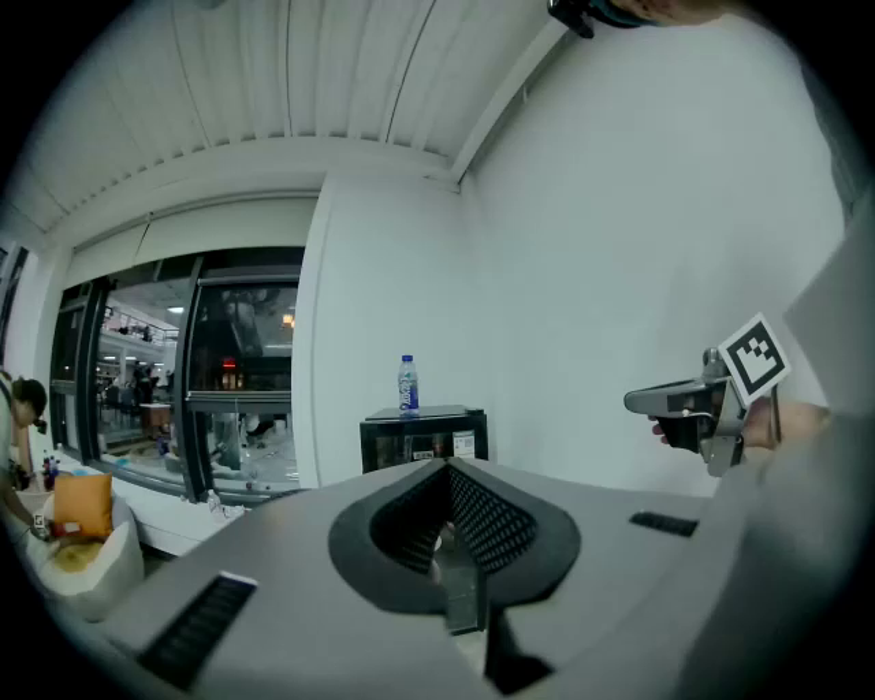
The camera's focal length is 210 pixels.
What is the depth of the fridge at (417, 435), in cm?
61.9
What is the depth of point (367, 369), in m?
0.987
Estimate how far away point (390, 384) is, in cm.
100.8
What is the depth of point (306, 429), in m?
0.828
